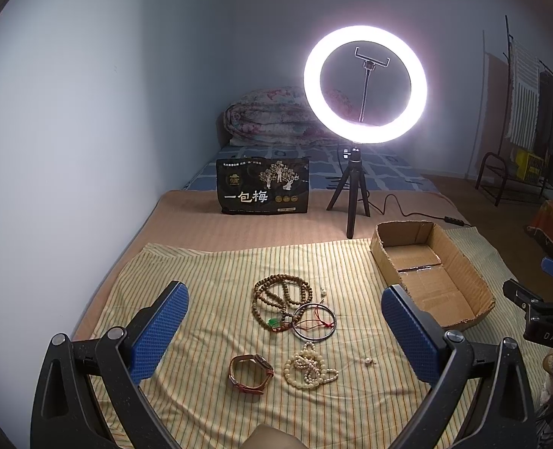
> what is distance between the striped yellow cloth @ (x=213, y=407) and the spot at (x=431, y=53)
Report lengths in mm. Answer in a sentence.
distance from the striped yellow cloth @ (x=213, y=407) to the spot at (x=431, y=53) is roughly 2255 mm
> Which is the more distant of the striped yellow cloth @ (x=213, y=407) and the spot at (x=344, y=102)? Answer in a sentence.
Between the striped yellow cloth @ (x=213, y=407) and the spot at (x=344, y=102), the object deeper in the scene is the spot at (x=344, y=102).
> I want to know how far the spot at (x=431, y=53) is from the camera. Report lengths in mm. Answer in a sentence.
Judging by eye, the spot at (x=431, y=53) is 1158 mm from the camera.
